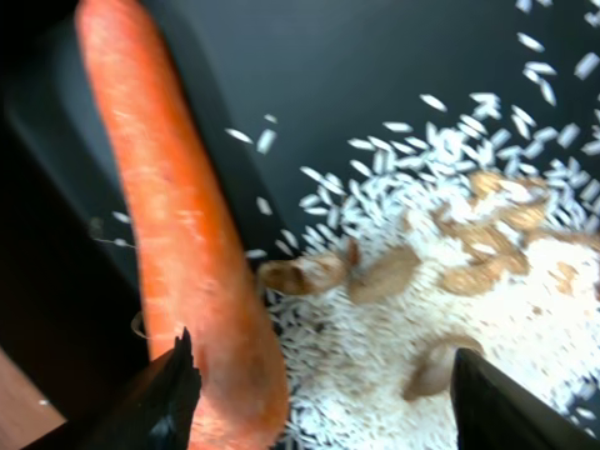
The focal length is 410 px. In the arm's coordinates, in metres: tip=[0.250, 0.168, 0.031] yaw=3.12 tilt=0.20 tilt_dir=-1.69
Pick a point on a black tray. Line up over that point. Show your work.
Black tray: pixel (328, 64)
Where the gripper would land: (319, 301)
Offset right in the image ≈ 0.001 m
Offset up in the image ≈ 0.072 m
Image right, in the arm's axes = (cos(yaw), sin(yaw)) = (cos(3.12), sin(3.12)) = (-1.000, 0.022)
Image up, in the arm's axes = (-sin(yaw), cos(yaw)) = (-0.022, -1.000)
Move = offset right * image right + offset up * image up = 0.001 * (-1.000, 0.022) + 0.072 * (-0.022, -1.000) = (-0.003, -0.072) m
New position = tip + move = (0.250, 0.168) + (-0.003, -0.072) = (0.247, 0.096) m
Distance to move = sqrt((-0.003)^2 + (-0.072)^2) = 0.072 m
Lined up before the move (within 0.02 m)? 0.072 >= 0.02, so no
